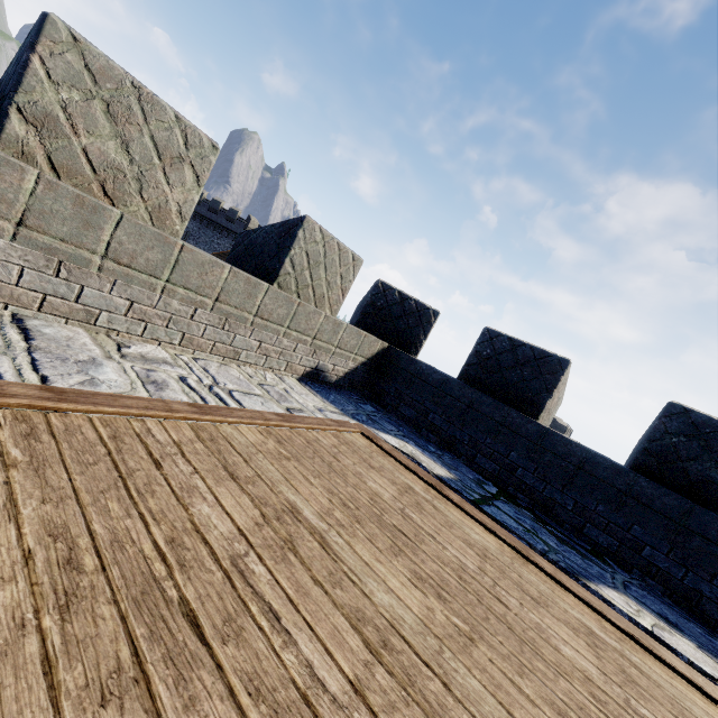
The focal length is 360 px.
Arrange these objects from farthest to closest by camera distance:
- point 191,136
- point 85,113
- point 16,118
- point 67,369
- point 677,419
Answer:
point 677,419
point 191,136
point 85,113
point 16,118
point 67,369

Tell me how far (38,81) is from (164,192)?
0.99 m

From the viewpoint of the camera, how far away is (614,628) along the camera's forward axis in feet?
8.36

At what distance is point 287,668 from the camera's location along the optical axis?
1.18m

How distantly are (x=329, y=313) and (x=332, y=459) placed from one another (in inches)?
114

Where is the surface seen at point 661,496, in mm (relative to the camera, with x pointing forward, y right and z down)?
(4031, 3395, 1543)

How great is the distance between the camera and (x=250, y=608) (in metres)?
1.31

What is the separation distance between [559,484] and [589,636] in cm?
257

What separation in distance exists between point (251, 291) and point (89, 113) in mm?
1899

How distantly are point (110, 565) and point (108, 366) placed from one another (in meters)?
1.81

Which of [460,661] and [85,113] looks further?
[85,113]

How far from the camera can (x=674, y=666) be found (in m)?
2.37

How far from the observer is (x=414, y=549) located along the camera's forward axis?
7.39 feet

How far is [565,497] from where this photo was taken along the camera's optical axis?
452cm

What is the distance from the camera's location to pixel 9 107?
2445 mm

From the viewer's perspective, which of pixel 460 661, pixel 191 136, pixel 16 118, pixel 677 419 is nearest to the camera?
pixel 460 661

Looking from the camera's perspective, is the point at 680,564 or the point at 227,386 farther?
the point at 680,564

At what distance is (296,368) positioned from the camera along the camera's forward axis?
16.6 ft

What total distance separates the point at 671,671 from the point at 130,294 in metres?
4.93

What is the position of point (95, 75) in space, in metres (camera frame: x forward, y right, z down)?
(2.66, -1.95, -2.10)

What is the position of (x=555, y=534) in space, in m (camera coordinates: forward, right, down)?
(4.05, 2.22, 1.98)

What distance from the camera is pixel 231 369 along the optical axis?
4004 mm

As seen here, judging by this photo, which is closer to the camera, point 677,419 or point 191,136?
point 191,136
